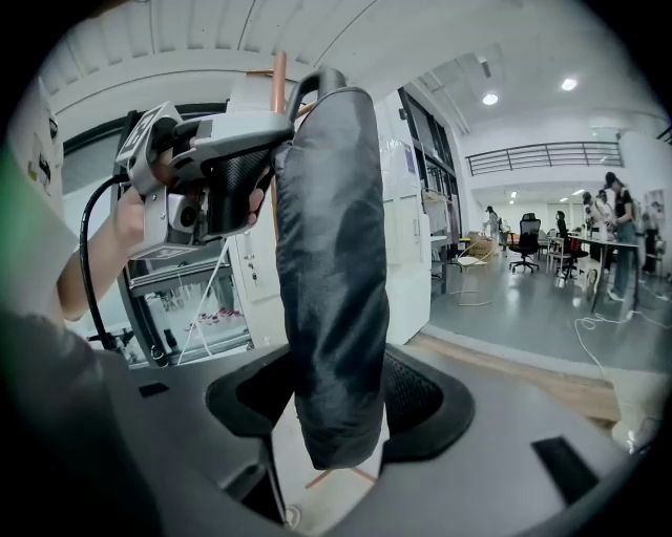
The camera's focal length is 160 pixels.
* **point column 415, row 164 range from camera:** 6.5 feet
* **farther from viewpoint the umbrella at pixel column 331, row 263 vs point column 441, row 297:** point column 441, row 297
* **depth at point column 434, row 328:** 4.2 feet
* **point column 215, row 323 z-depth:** 5.2 feet
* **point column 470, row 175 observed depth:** 12.4 feet
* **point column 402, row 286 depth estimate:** 3.5 feet
